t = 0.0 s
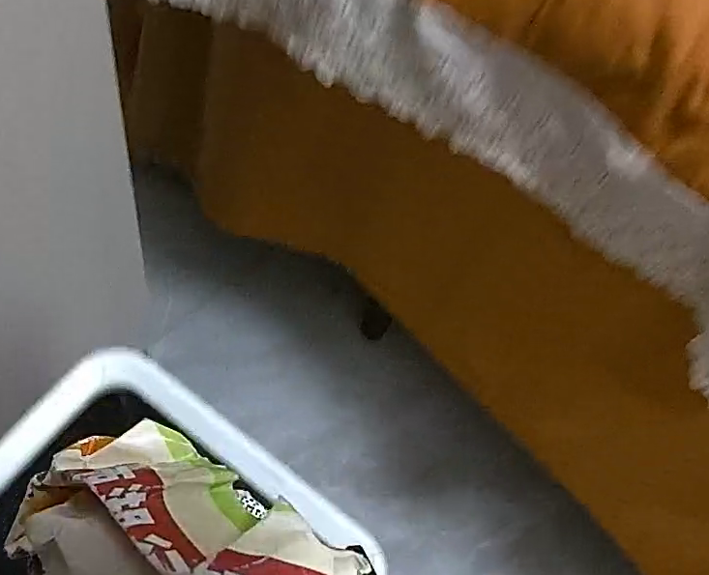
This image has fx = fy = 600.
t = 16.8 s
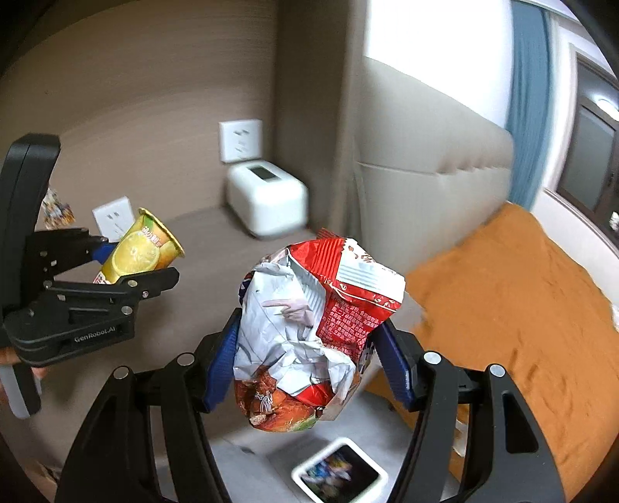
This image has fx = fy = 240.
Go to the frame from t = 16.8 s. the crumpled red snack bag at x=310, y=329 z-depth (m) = 0.095
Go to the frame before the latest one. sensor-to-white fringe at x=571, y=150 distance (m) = 0.343
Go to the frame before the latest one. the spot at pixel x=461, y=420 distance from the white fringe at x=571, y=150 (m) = 0.413
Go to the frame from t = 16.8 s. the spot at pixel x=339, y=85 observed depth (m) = 0.273
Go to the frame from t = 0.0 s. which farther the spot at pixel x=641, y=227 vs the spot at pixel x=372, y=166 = spot at pixel x=372, y=166
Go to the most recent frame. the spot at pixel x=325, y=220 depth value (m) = 0.415
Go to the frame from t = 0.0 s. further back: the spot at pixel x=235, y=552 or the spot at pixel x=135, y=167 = spot at pixel x=135, y=167
